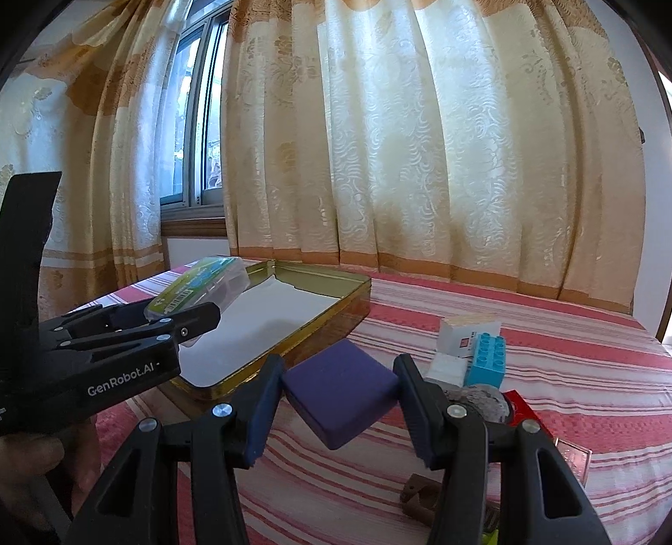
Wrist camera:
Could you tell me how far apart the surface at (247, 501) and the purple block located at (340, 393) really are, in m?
0.105 meters
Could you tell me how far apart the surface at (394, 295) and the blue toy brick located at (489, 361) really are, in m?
0.256 meters
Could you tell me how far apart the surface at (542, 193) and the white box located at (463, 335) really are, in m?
0.376 meters
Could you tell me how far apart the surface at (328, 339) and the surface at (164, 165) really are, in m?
1.023 meters
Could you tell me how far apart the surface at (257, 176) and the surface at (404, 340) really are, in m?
0.514 meters
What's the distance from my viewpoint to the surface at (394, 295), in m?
0.443 meters
